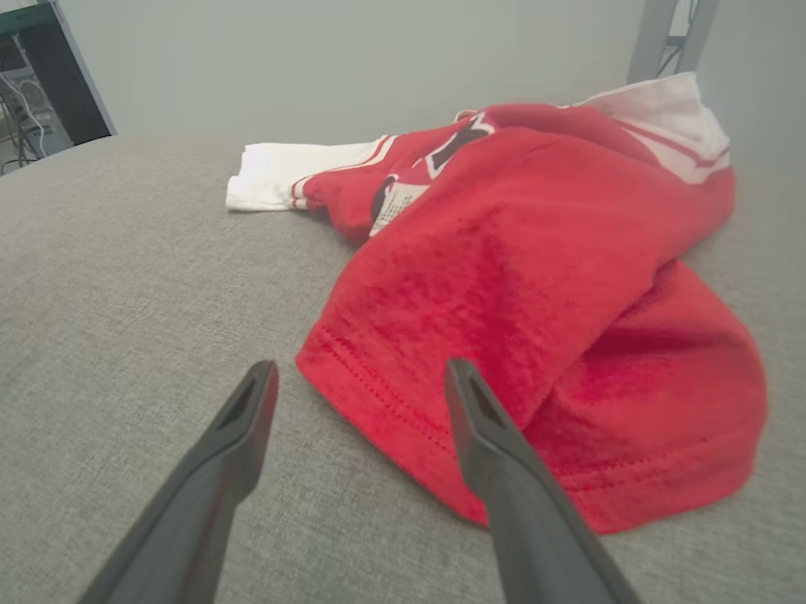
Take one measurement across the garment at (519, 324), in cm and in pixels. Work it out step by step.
Real span ≈ 13.2 cm
Edges: (297, 363), (712, 292)
Span in pixels = sqrt((712 - 297)^2 + (363 - 292)^2) = 421 px
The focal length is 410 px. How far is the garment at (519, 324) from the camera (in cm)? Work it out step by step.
Depth = focal length * real span / span in pixels = 410 * 13.2 / 421 = 12.9 cm
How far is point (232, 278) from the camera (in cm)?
21.3
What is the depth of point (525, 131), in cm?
15.4
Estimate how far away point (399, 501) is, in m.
0.123
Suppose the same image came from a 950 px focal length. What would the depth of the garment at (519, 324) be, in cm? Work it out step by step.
Depth = focal length * real span / span in pixels = 950 * 13.2 / 421 = 29.8 cm
